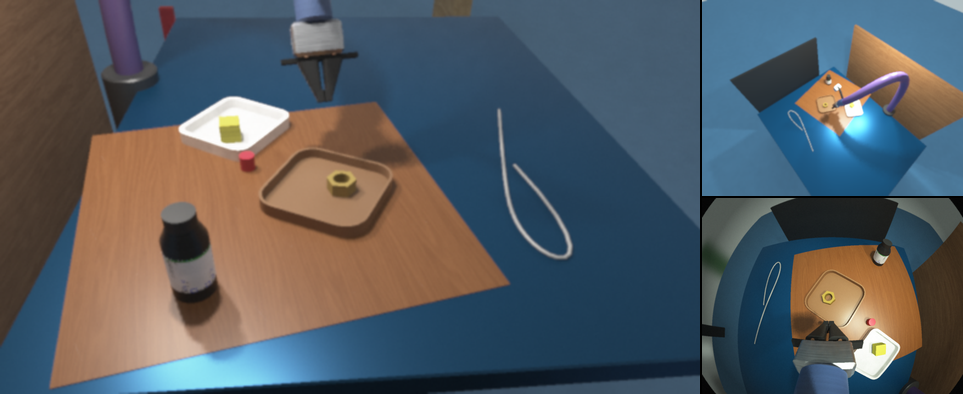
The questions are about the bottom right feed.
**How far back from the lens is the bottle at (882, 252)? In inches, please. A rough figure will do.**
Approx. 9in.

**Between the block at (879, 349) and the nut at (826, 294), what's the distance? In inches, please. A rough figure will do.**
Approx. 8in.

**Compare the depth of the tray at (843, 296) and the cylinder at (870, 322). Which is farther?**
The tray.

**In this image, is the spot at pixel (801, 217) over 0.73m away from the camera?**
Nope.

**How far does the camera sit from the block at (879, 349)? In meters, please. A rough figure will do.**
Approx. 0.19m.

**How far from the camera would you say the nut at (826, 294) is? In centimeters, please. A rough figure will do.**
Approx. 26cm.

